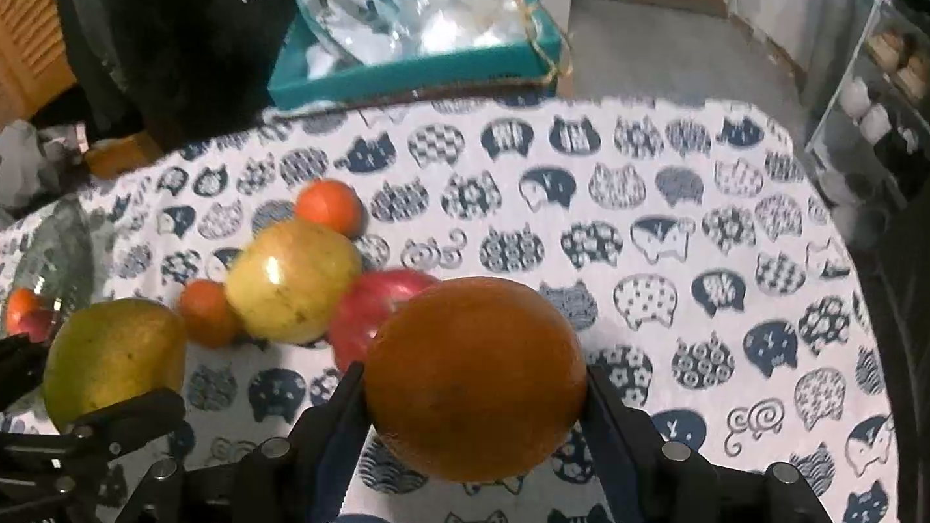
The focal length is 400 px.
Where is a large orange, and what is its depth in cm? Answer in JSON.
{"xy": [476, 373], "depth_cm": 9.1}
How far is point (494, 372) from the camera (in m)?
0.09
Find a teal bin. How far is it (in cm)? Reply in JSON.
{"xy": [360, 82], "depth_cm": 40.7}
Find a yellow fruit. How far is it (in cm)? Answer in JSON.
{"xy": [287, 282], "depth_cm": 18.9}
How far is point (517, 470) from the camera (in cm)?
9.9
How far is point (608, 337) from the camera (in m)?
0.22
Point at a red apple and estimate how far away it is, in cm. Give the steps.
Location: (374, 297)
Endpoints: (333, 348), (408, 270)
Span in the image = √((408 - 333)² + (348 - 270)²) = 108 px
Real span ≈ 5.3 cm
Distance = focal length · real span / span in the image = 400 · 5.3 / 108 = 19.6 cm
